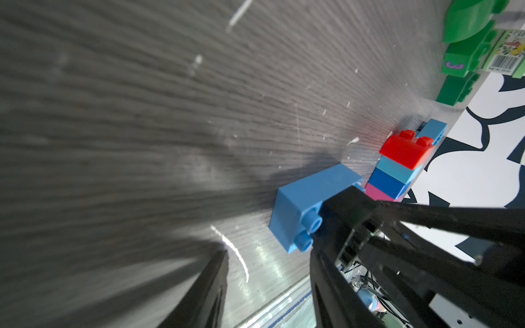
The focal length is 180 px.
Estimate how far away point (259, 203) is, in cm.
9.6
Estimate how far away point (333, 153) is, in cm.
12.2
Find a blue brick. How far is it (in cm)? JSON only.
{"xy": [307, 204], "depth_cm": 9.2}
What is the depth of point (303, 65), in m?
0.070
